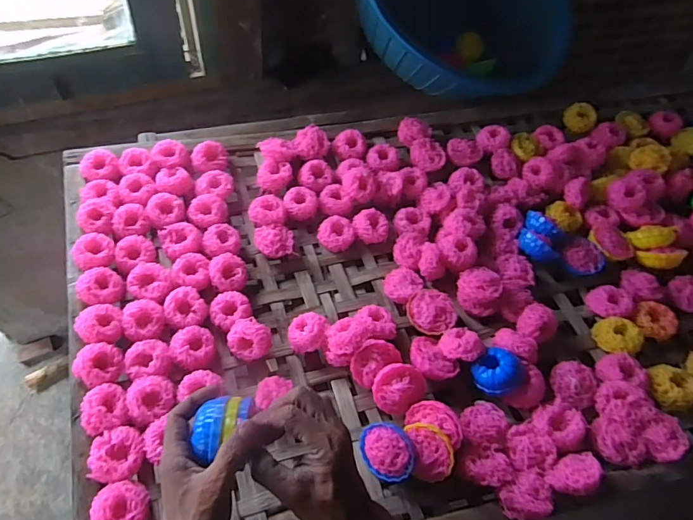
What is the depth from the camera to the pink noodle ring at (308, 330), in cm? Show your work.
Edge pixels: (308, 311), (308, 353)
Physical size across the view ≈ 5.4 cm
Size in the image = 353 - 311 = 42 px
Focal length ≈ 440 px
Depth = focal length × physical size / size in the image = 440 × 5.4 / 42 = 56.6 cm
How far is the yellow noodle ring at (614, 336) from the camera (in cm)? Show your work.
Edge pixels: (591, 336), (644, 336)
Physical size across the view ≈ 6.9 cm
Size in the image = 644 - 591 = 53 px
Depth = focal length × physical size / size in the image = 440 × 6.9 / 53 = 57.3 cm
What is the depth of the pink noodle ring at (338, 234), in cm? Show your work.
Edge pixels: (316, 234), (355, 234)
Physical size across the view ≈ 5.6 cm
Size in the image = 355 - 316 = 39 px
Depth = focal length × physical size / size in the image = 440 × 5.6 / 39 = 63.2 cm
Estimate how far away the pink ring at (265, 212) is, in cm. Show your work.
Edge pixels: (247, 212), (286, 212)
Physical size across the view ≈ 5.7 cm
Size in the image = 286 - 247 = 39 px
Depth = focal length × physical size / size in the image = 440 × 5.7 / 39 = 64.3 cm
